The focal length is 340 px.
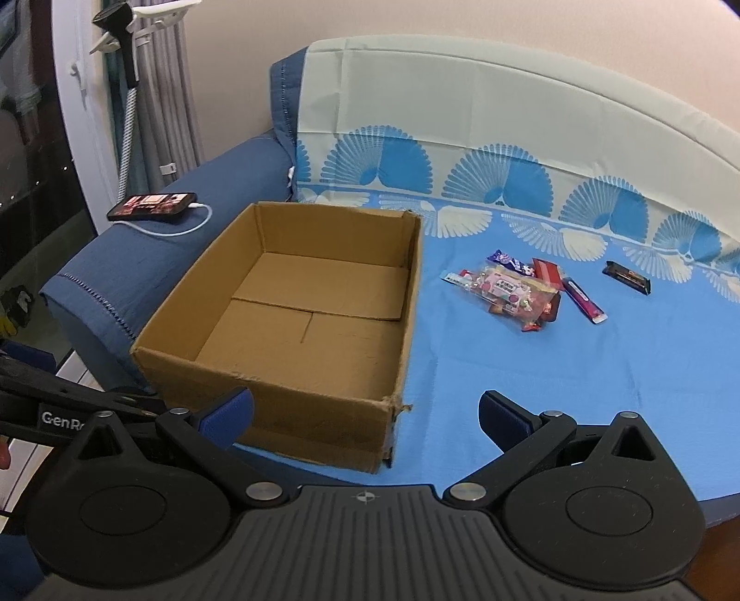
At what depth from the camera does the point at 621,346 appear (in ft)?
1.585

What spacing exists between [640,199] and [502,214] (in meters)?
0.380

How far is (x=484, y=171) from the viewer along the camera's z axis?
2.318 ft

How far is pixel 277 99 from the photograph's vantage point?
28.29 inches

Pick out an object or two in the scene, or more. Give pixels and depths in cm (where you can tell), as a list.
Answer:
- empty cardboard box [282,407]: 28.4 cm
- dark bar [627,278]: 61.5 cm
- purple bar [585,301]: 56.8 cm
- phone [153,206]
- clear candy bag [514,291]
- red packet [546,271]

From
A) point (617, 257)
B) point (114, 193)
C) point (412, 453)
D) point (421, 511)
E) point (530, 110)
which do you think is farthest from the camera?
point (114, 193)

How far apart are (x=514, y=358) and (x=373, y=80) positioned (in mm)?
653

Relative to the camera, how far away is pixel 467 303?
0.615 metres

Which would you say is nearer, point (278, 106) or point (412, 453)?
point (412, 453)

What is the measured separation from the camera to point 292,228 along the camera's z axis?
0.543m

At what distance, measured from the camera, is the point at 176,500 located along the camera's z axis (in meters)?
0.049

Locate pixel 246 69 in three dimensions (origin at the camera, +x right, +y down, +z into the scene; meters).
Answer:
(-0.363, -0.733, 0.826)

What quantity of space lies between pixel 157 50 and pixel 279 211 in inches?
23.44

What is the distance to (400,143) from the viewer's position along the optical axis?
722 mm

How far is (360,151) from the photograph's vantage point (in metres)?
0.746

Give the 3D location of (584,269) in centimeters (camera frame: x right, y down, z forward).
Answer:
(50.4, -9.2, 68.0)

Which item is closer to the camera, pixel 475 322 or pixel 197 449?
pixel 197 449

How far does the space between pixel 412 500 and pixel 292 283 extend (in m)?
0.491
